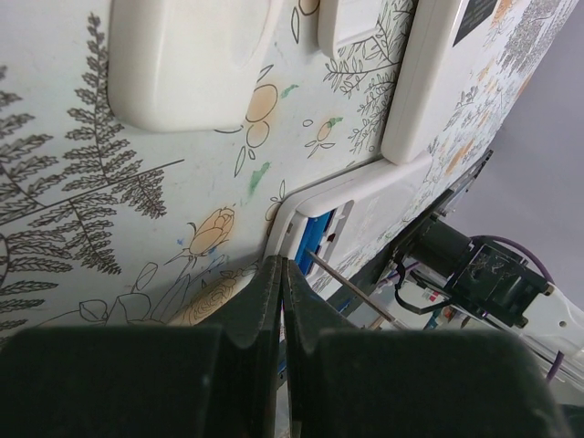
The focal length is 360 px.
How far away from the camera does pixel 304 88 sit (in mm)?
112

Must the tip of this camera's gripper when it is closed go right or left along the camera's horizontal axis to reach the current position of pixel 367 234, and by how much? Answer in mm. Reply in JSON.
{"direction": "right", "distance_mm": 50}

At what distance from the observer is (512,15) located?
0.25m

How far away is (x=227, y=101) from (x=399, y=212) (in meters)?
0.18

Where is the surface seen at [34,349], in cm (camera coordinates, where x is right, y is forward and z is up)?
(-2.3, 3.3, -1.2)

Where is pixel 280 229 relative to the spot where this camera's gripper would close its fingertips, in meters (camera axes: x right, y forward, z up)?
(0.000, -0.006, 0.015)

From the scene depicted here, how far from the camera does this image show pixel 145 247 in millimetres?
97

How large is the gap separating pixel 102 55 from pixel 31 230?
3.6cm

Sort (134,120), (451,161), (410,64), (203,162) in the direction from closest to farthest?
(134,120) < (203,162) < (410,64) < (451,161)

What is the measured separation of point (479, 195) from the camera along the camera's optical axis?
2.299 ft

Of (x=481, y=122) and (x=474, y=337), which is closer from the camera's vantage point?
(x=474, y=337)

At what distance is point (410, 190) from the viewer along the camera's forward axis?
22.8cm

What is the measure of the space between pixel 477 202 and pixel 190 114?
752mm

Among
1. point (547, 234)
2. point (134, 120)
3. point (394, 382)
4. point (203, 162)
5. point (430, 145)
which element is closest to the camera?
point (394, 382)

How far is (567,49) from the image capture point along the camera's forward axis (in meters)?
0.52

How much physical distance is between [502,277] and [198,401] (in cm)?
46.0

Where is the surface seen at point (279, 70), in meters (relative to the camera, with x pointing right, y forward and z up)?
(-0.001, 0.099, 0.042)

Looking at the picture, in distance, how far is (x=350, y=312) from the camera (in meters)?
0.45

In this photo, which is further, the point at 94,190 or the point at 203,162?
the point at 203,162

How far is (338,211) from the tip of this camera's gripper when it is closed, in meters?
0.04

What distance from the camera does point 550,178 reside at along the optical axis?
60.6 centimetres

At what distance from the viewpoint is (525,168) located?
62.5 centimetres

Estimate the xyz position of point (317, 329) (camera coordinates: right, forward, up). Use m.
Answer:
(0.007, 0.076, -0.023)

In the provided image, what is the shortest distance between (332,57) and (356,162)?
3.38 inches

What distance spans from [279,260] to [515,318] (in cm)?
38.4

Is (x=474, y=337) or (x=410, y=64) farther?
(x=410, y=64)

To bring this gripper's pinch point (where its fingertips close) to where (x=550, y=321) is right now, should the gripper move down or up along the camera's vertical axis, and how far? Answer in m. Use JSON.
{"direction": "down", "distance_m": 0.092}
